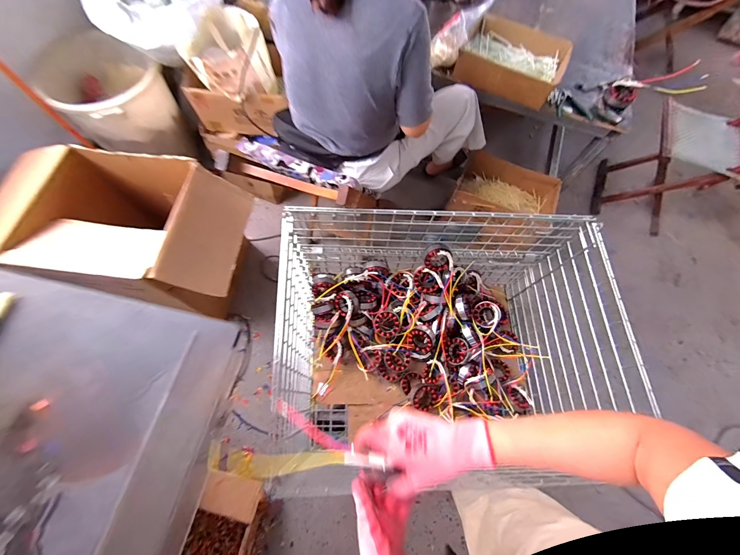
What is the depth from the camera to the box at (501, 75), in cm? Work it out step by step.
Edge pixels: (461, 50), (557, 85)
True span across the line of sight ~ 33.0 cm
Apparent span = sqrt((557 - 461)**2 + (85 - 50)**2) = 102 px
Focal length ~ 310 px
Distance = focal length * true span / apparent span = 310 * 33.0 / 102 = 100.3 cm
